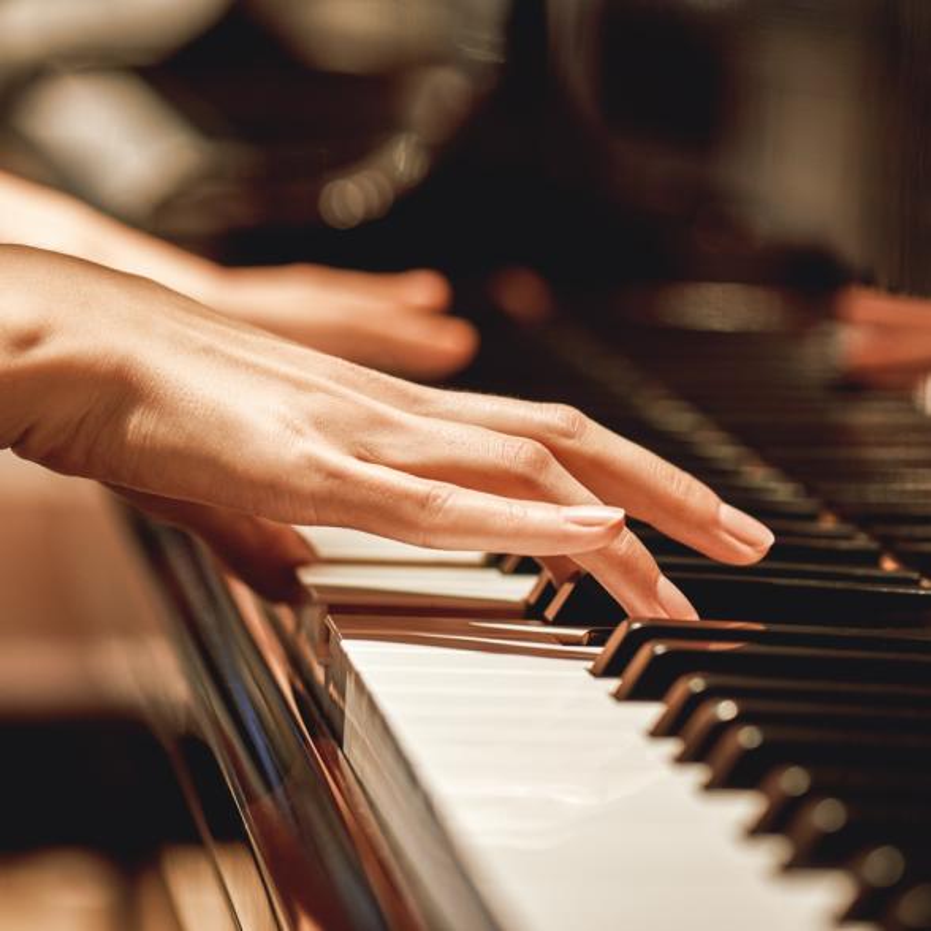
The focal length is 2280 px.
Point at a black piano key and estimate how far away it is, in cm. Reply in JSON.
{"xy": [797, 572], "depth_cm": 58.8}
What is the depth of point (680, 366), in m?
0.82
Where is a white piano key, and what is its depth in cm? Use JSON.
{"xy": [418, 585], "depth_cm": 59.9}
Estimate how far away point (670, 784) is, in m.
0.46
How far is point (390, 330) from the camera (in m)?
0.83
